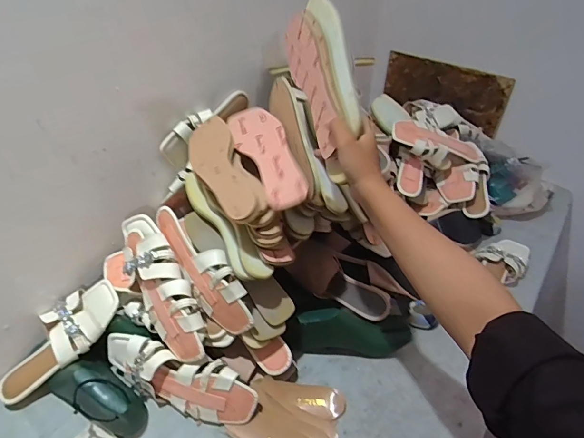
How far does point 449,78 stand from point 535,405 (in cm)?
100.0

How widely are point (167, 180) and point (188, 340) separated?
0.314 meters

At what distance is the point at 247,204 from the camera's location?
0.555 m

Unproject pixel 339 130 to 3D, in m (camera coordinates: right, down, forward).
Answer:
(0.057, -0.105, 0.453)

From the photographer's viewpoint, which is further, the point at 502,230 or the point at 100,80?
the point at 502,230

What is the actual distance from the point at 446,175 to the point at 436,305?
580mm

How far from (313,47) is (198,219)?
1.095 ft

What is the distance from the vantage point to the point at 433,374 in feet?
2.111

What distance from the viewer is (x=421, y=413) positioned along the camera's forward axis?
0.602 metres

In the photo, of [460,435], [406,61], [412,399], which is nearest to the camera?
[460,435]

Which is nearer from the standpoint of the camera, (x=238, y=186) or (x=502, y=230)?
(x=238, y=186)

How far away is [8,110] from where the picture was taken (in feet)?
1.695

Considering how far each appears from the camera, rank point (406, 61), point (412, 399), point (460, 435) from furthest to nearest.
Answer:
point (406, 61), point (412, 399), point (460, 435)

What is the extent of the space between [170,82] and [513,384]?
675 mm

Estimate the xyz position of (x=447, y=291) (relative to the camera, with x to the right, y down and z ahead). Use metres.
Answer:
(0.162, 0.076, 0.382)

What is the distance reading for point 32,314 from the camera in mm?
654

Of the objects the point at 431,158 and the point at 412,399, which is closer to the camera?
the point at 412,399

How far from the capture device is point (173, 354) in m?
0.627

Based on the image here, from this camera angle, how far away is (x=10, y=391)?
644 mm

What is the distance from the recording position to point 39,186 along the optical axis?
580 mm

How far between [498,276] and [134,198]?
771 mm

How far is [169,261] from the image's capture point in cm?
62.5

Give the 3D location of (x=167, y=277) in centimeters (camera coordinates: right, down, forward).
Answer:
(-20.1, 9.6, 61.9)
